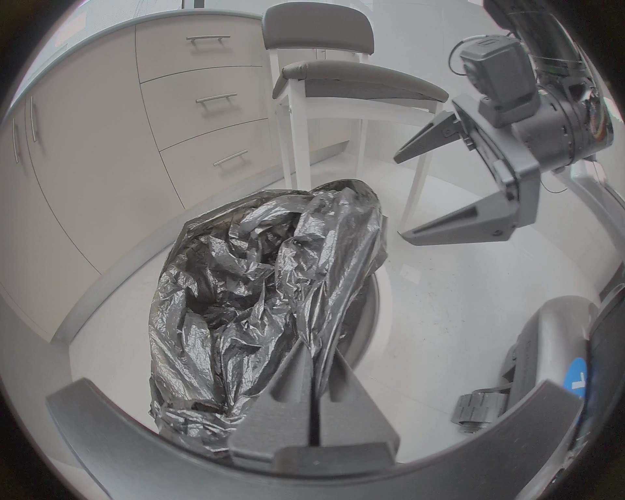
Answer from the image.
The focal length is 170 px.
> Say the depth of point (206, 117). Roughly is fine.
408mm
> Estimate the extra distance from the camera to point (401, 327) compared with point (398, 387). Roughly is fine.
86mm
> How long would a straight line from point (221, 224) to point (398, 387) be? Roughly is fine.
405mm
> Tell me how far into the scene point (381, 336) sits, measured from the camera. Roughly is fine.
107mm
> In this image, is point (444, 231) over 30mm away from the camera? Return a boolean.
true
